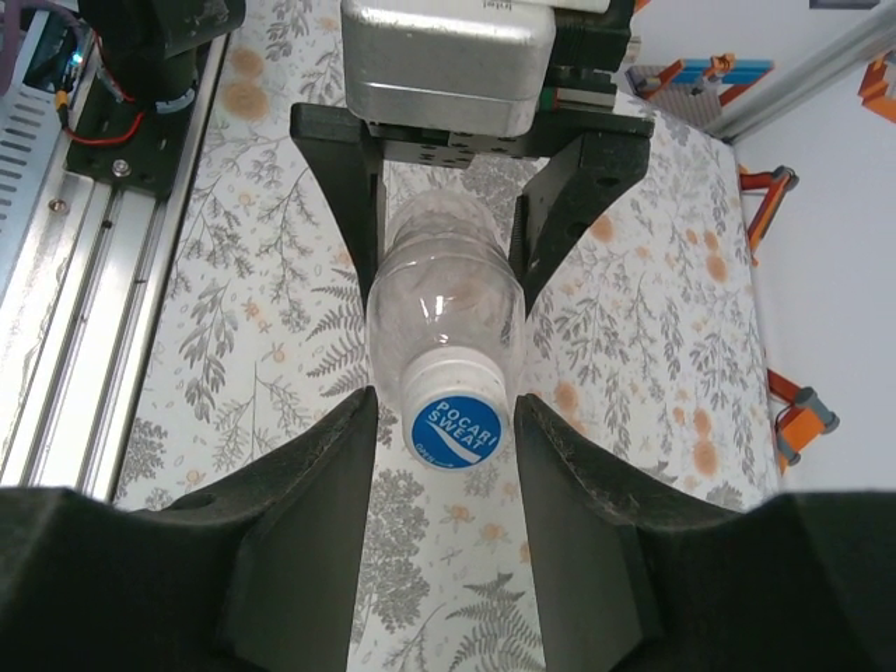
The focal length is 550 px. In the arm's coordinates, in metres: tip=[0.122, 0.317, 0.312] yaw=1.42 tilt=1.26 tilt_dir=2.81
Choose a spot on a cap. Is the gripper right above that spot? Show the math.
Cap: pixel (455, 419)
Where the gripper would land: (444, 404)
Gap right in the picture ≈ 0.002 m
Gap up in the picture ≈ -0.004 m
Picture right, in the arm's axes = (cos(yaw), sin(yaw)) = (cos(1.42), sin(1.42)) = (0.150, 0.989)
Picture up, in the arm's axes = (-sin(yaw), cos(yaw)) = (-0.989, 0.150)
Move = gap right × picture right + gap up × picture up = 0.002 × (0.150, 0.989) + (-0.004) × (-0.989, 0.150) = (0.004, 0.001) m
Target = tip + move = (0.122, 0.317) + (0.004, 0.001) = (0.126, 0.318) m
Length of the move = √(0.004² + 0.001²) = 0.004 m
Lined up (within 0.02 m)? 0.004 < 0.02, so yes
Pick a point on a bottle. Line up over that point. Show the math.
Bottle: pixel (445, 308)
Where the gripper would land: (444, 404)
Gap right in the picture ≈ 0.007 m
Gap up in the picture ≈ 0.034 m
Picture right, in the arm's axes = (cos(yaw), sin(yaw)) = (cos(1.42), sin(1.42)) = (0.150, 0.989)
Picture up, in the arm's axes = (-sin(yaw), cos(yaw)) = (-0.989, 0.150)
Move = gap right × picture right + gap up × picture up = 0.007 × (0.150, 0.989) + 0.034 × (-0.989, 0.150) = (-0.033, 0.012) m
Target = tip + move = (0.122, 0.317) + (-0.033, 0.012) = (0.089, 0.329) m
Length of the move = √((-0.033)² + 0.012²) = 0.035 m
Lined up before the move (within 0.02 m)? 0.035 ≥ 0.02, so no
